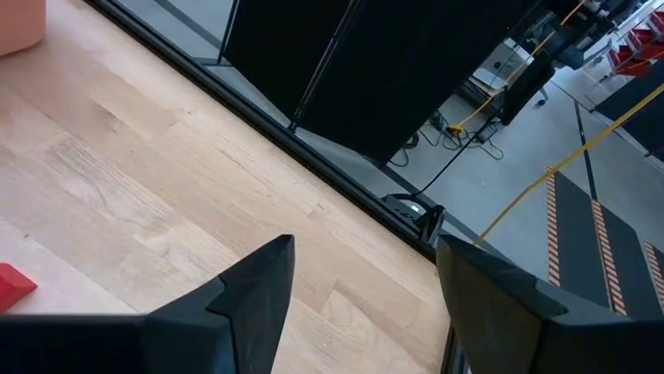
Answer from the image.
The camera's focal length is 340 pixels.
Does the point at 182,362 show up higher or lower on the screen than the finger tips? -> In the shot, the point at 182,362 appears lower than the finger tips.
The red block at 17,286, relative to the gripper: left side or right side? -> Left, that's it.
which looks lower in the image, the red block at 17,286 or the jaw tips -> The red block at 17,286 is lower in the image.
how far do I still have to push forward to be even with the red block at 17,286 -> Still 104mm.
